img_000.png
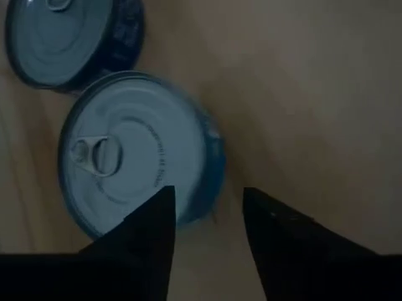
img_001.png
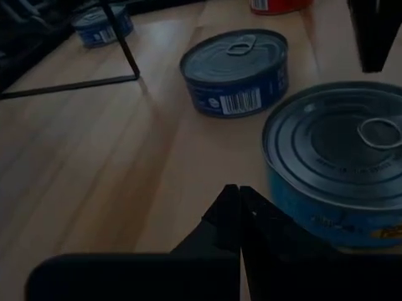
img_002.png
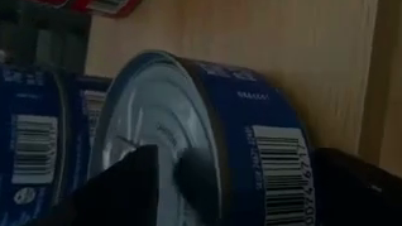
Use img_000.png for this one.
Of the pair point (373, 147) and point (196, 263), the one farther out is point (196, 263).
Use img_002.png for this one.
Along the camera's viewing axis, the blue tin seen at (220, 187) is 9.2 cm out.
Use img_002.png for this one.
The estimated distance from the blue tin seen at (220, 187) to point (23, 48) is 254.7 cm.
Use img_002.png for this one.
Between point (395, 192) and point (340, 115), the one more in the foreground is point (395, 192).
